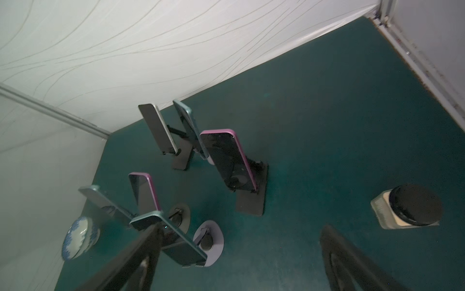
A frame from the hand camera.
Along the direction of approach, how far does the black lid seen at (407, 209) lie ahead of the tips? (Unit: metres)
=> ~0.069 meters.
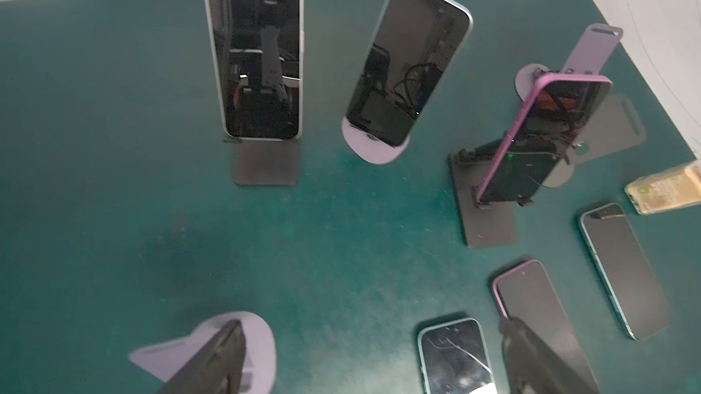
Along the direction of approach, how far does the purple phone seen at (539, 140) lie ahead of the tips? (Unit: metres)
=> ~0.201 meters.
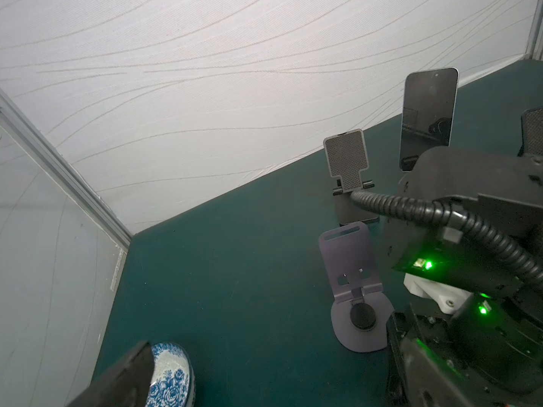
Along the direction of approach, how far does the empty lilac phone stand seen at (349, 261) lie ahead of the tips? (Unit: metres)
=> ~0.182 meters.
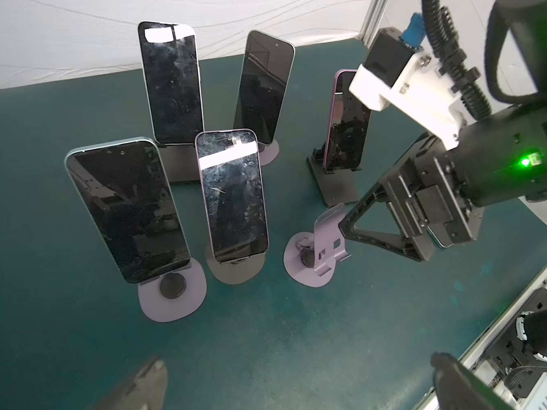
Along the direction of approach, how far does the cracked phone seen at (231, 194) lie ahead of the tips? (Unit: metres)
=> ~0.244 meters.
